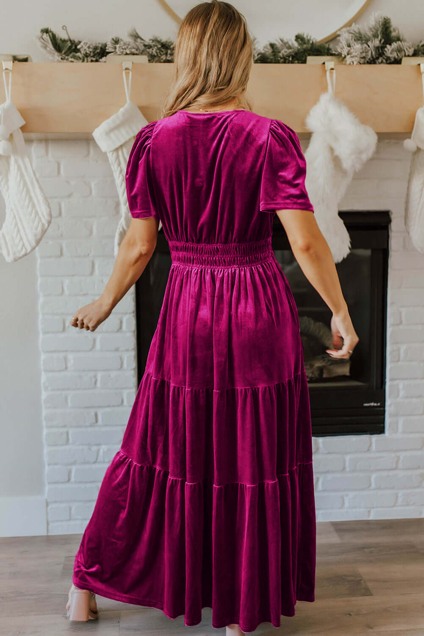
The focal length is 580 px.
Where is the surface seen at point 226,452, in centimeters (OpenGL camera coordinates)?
(3, -31, -135)

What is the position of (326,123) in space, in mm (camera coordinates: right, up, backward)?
(331, 560, -1680)

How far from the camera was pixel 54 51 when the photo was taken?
1.75m

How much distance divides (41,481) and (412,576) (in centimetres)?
127

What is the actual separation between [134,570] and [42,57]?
1.54 metres

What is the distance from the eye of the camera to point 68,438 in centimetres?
203

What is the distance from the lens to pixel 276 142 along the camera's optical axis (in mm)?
1191

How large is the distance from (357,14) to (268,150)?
40.1 inches

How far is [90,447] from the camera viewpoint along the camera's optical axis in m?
2.04

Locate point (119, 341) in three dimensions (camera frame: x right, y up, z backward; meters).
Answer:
(-0.32, -0.08, -2.00)

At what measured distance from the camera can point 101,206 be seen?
6.31ft

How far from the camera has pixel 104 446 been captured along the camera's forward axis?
6.70 feet

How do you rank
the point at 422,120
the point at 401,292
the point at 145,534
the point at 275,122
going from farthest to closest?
the point at 401,292 > the point at 422,120 > the point at 145,534 > the point at 275,122

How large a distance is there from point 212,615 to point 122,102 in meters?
1.46

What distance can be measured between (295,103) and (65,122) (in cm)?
67

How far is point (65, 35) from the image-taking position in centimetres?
185

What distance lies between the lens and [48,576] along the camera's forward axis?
5.89 ft

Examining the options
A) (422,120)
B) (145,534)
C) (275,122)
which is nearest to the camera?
(275,122)

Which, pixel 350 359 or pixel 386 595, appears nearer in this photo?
pixel 386 595

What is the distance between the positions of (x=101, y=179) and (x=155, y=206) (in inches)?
25.0

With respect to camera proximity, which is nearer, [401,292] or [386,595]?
[386,595]

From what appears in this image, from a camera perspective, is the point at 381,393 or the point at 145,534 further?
the point at 381,393

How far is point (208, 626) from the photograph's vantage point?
1578 millimetres
